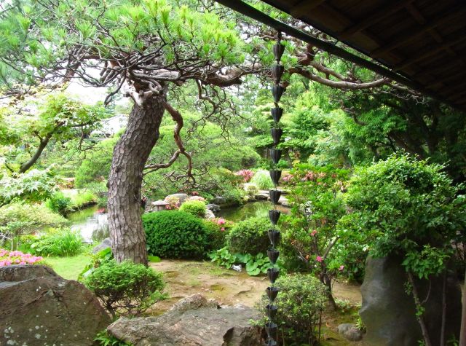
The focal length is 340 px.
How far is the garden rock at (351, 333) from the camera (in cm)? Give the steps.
Endpoints: (338, 332), (362, 332)
True size ≈ 26.1 cm
Size in pixels = 362 - 338 = 24 px
Depth = focal length · true size / size in pixels = 340 · 26.1 / 24 = 369.8 cm
